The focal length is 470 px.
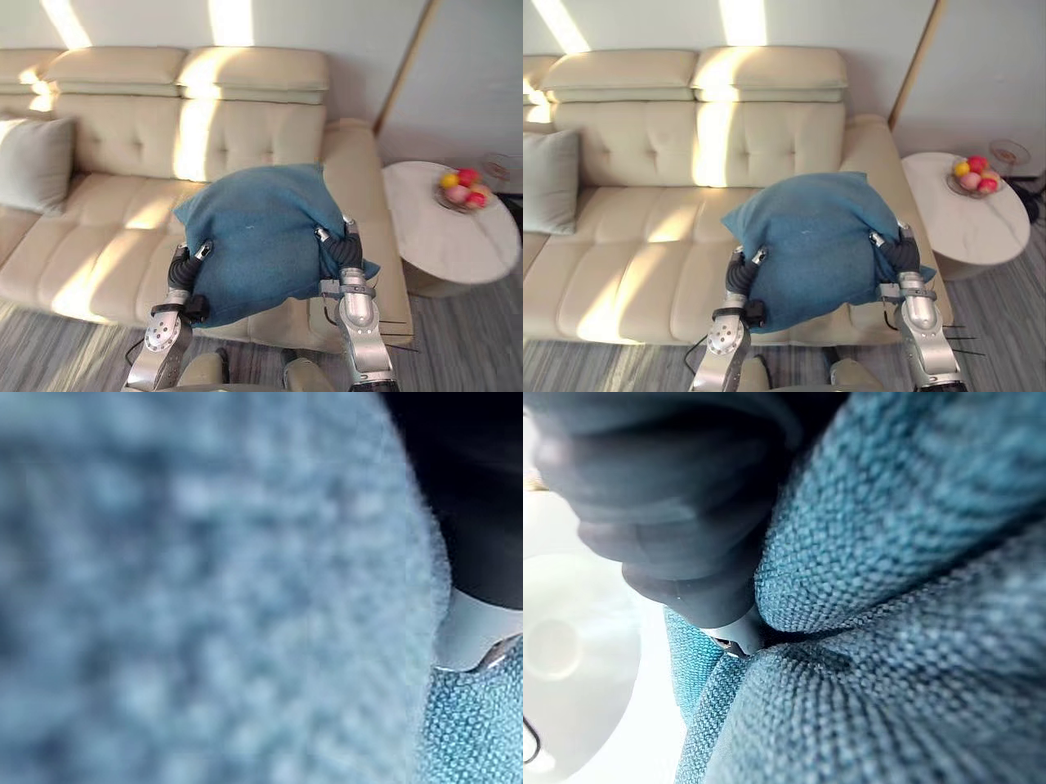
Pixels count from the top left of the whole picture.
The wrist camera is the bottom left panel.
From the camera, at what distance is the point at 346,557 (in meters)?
0.049

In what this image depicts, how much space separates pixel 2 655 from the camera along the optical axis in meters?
0.035

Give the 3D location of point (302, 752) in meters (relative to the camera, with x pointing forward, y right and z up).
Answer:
(0.048, 0.004, -0.016)

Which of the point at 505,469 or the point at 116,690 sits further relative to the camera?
the point at 505,469

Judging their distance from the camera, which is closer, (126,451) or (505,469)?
(126,451)

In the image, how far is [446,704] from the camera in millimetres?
95

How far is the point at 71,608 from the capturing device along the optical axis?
3.6 centimetres

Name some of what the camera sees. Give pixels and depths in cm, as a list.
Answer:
- blue weave (45, 552): 3.5 cm

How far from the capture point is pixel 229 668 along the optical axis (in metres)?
0.042

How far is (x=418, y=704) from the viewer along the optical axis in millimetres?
61

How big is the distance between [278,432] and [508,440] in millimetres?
37

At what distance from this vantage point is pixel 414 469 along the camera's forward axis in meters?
0.064

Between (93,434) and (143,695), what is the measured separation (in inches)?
0.79

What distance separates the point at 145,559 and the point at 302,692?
0.021m

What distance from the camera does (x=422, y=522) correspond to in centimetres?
6.1

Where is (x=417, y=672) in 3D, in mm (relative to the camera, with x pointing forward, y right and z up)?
(60, 20, -11)

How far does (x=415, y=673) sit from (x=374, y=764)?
12mm
